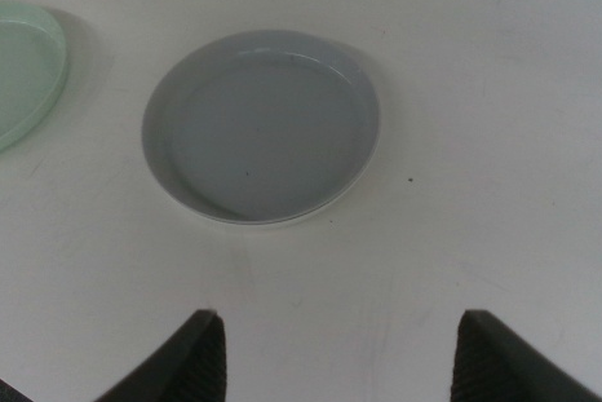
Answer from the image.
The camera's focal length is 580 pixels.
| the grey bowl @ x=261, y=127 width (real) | 7.2 in |
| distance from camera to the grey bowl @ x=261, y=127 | 18.3 in |
